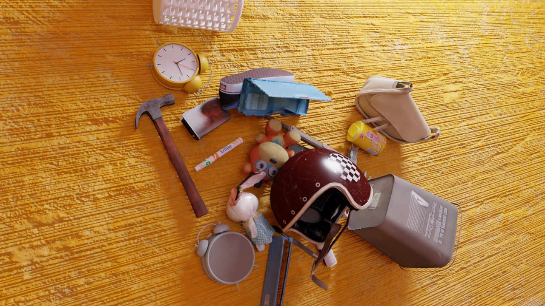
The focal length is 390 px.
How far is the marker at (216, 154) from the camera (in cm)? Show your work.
Edges: (194, 170), (242, 139)
True size across the view: about 14.2 cm
Apparent size = sqrt((242 - 194)^2 + (170 - 139)^2) = 57 px
Depth = focal length * true size / apparent size = 390 * 14.2 / 57 = 97.2 cm
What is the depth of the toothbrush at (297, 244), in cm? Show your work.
Edges: (272, 226), (317, 257)
True size across the view: about 14.4 cm
Apparent size = sqrt((317 - 272)^2 + (257 - 226)^2) = 55 px
Depth = focal length * true size / apparent size = 390 * 14.4 / 55 = 102.1 cm
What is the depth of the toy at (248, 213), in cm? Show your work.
Edges: (251, 173), (262, 250)
True size across the view: about 19.1 cm
Apparent size = sqrt((262 - 251)^2 + (250 - 173)^2) = 78 px
Depth = focal length * true size / apparent size = 390 * 19.1 / 78 = 95.5 cm
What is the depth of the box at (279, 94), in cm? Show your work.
Edges: (240, 93), (331, 100)
True size across the view: about 23.1 cm
Apparent size = sqrt((331 - 240)^2 + (100 - 93)^2) = 91 px
Depth = focal length * true size / apparent size = 390 * 23.1 / 91 = 99.0 cm
